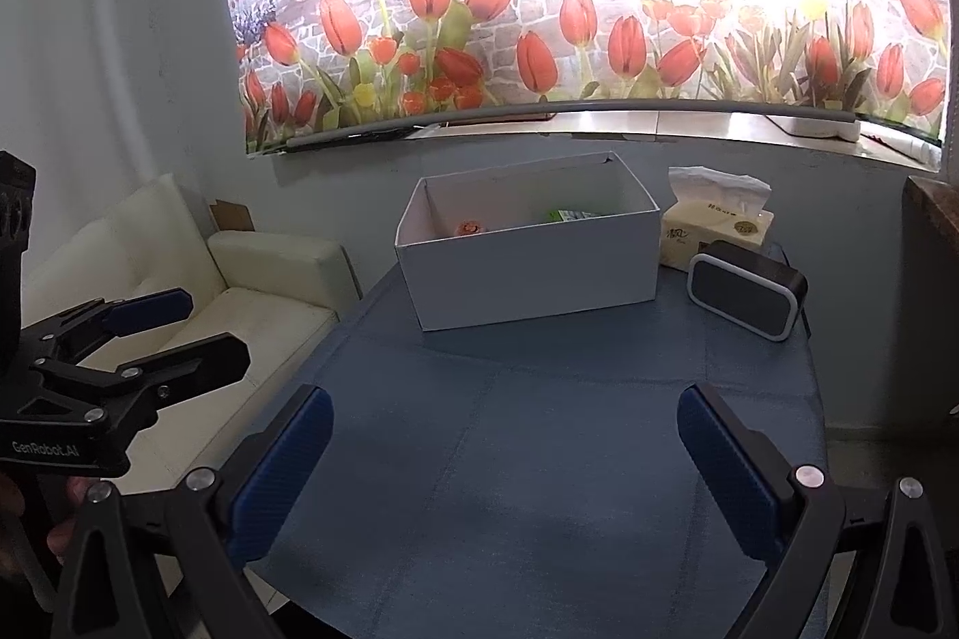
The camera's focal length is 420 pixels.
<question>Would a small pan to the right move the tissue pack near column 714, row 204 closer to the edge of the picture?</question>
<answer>no</answer>
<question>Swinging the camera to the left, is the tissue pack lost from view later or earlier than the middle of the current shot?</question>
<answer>earlier</answer>
